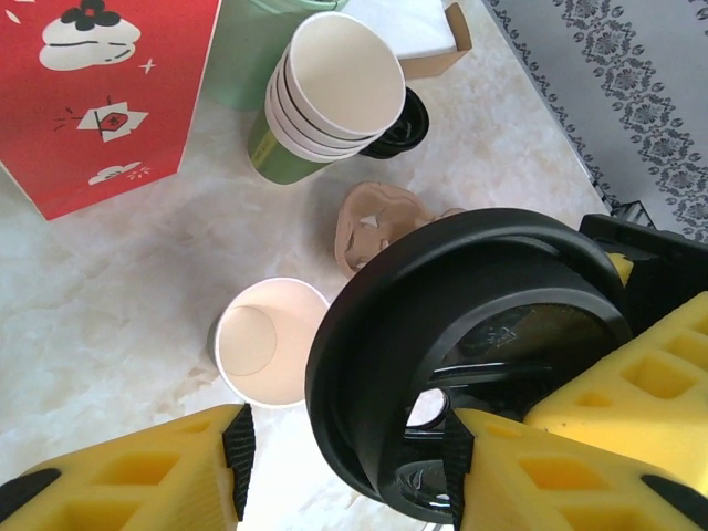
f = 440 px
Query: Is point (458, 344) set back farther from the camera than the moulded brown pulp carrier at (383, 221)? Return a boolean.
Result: false
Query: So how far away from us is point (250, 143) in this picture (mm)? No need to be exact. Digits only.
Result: 387
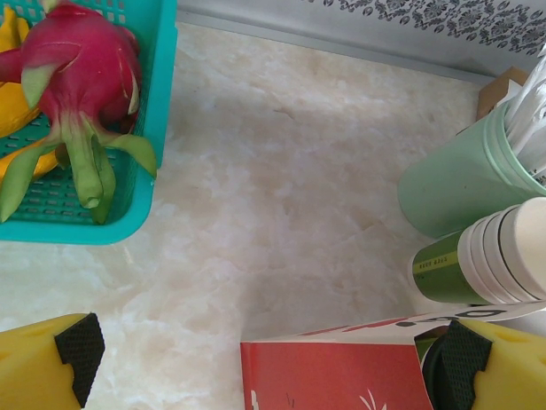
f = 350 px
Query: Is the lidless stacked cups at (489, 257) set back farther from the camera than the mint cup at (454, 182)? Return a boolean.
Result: false
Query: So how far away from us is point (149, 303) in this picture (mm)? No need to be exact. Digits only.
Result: 328
